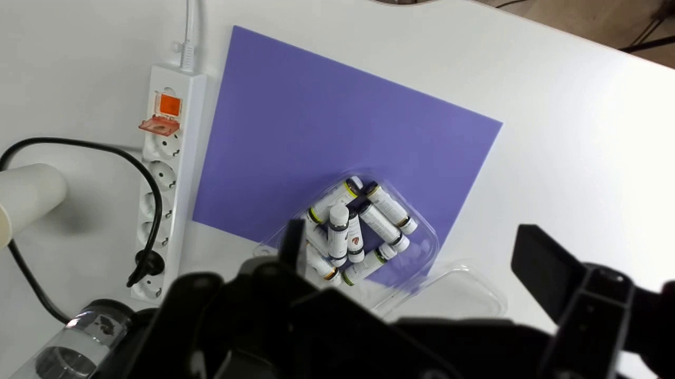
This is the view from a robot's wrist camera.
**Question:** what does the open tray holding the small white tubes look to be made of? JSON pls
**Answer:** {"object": "open tray", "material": "clear plastic"}

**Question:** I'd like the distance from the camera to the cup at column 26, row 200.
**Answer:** About 452 mm.

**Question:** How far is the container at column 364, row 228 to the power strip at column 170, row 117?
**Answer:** Best guess: 272 mm.

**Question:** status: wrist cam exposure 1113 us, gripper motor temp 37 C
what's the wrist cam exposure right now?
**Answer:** The wrist cam exposure is 1113 us.

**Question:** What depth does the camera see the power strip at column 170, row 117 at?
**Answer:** The camera is 440 mm from the power strip at column 170, row 117.

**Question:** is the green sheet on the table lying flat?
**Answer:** the sheet is purple, and yes, flat

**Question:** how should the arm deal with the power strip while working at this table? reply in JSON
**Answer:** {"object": "power strip", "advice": "keep clear of it, don't press the switch or snag the cables"}

